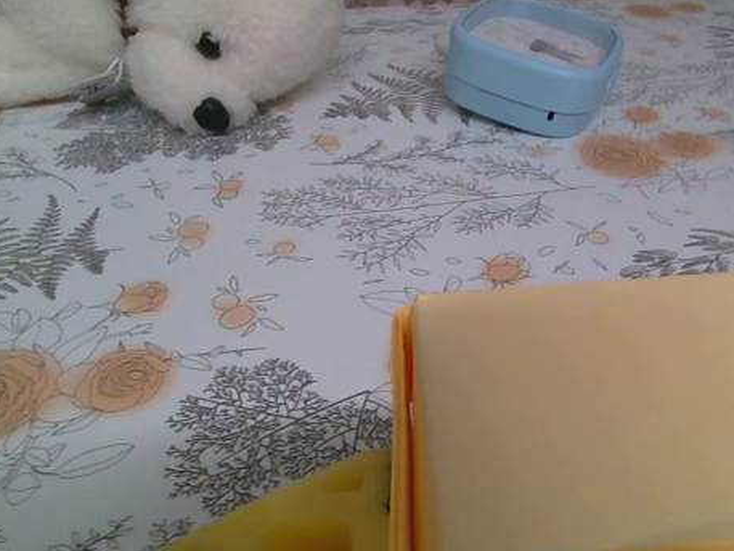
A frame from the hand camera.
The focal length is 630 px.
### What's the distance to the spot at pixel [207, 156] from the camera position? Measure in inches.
Depth: 12.7 inches.

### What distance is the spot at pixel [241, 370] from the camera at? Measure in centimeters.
Maybe 21.1 centimeters.

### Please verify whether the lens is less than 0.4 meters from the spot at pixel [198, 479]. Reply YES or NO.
YES

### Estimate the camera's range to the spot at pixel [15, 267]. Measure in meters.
That's 0.257 meters.

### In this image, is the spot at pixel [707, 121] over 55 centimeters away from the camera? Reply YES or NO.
NO

